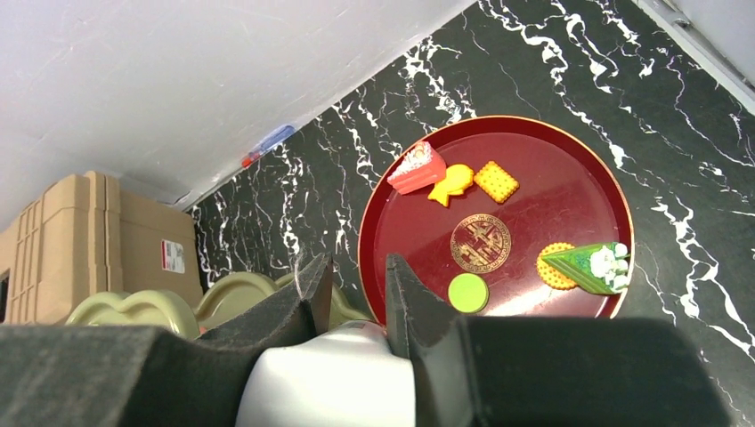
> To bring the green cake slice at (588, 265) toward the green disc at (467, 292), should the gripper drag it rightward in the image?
No
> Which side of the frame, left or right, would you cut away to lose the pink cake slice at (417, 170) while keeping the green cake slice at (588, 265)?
Left
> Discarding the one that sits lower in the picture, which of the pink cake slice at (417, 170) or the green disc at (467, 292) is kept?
The pink cake slice
